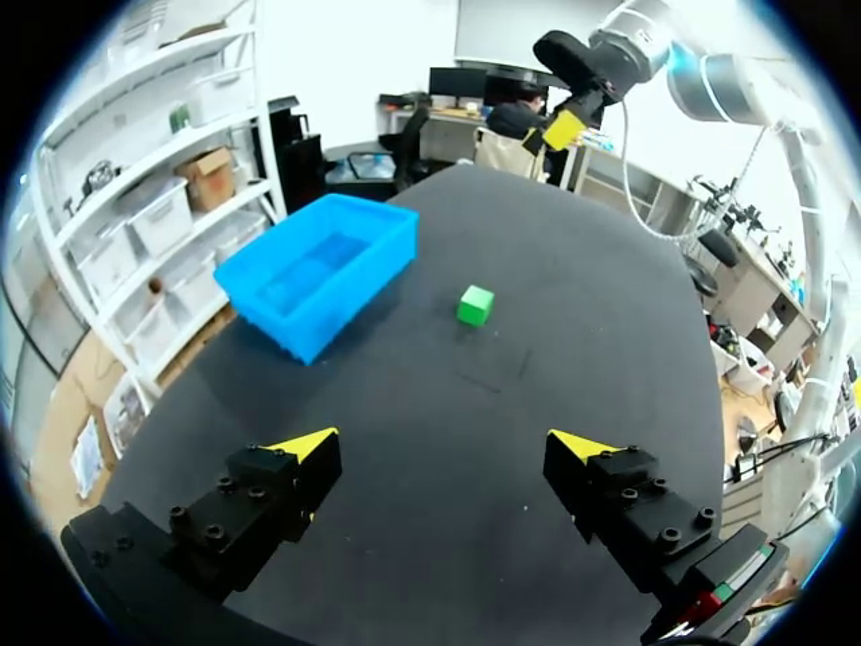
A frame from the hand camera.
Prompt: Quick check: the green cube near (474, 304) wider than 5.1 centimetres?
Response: no

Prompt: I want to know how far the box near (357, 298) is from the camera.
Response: It's 30.8 centimetres away.

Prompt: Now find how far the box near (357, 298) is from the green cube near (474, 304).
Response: Just about 13.0 centimetres.

